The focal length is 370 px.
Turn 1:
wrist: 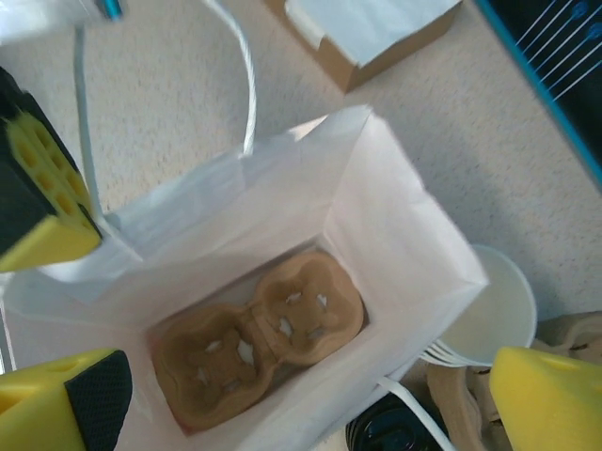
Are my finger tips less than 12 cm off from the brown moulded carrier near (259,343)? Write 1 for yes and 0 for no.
0
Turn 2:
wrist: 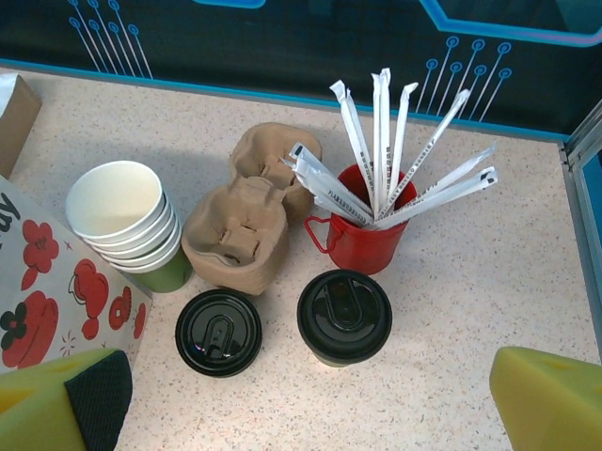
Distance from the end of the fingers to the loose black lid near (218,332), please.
33.1 cm
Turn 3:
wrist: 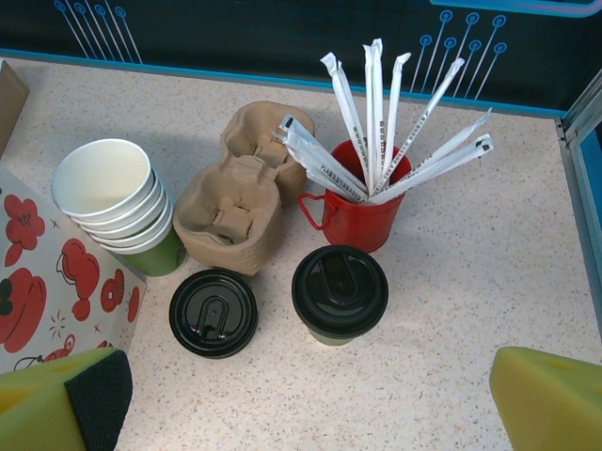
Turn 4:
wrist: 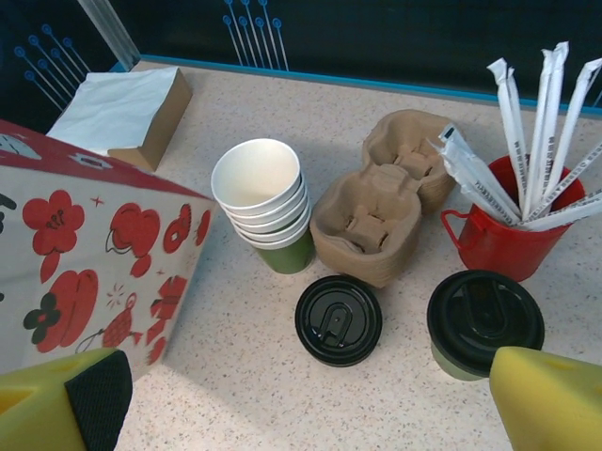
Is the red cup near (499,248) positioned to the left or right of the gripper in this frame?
right
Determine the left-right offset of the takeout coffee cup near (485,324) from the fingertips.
14.3 cm to the right
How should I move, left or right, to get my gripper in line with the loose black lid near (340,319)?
right
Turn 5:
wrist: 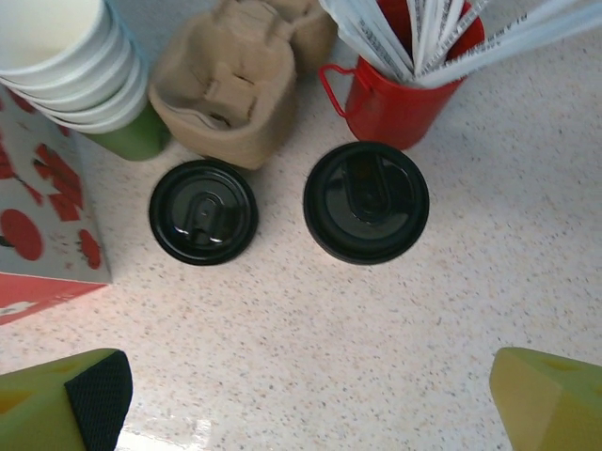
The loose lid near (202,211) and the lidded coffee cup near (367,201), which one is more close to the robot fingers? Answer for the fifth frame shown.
the lidded coffee cup
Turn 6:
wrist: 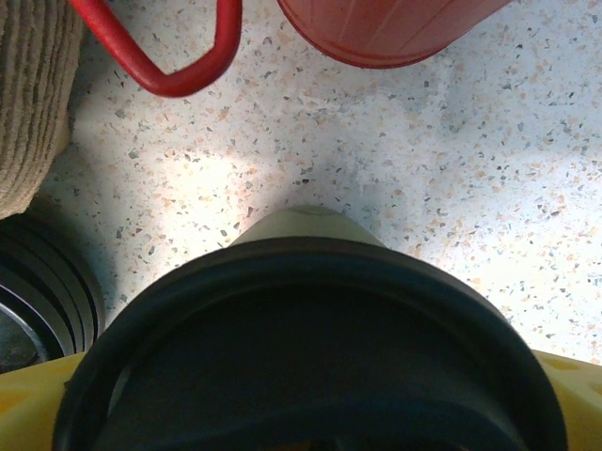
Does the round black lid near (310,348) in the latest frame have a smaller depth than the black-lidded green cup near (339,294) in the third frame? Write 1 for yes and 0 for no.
1
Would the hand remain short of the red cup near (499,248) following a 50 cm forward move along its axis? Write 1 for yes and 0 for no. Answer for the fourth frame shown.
0
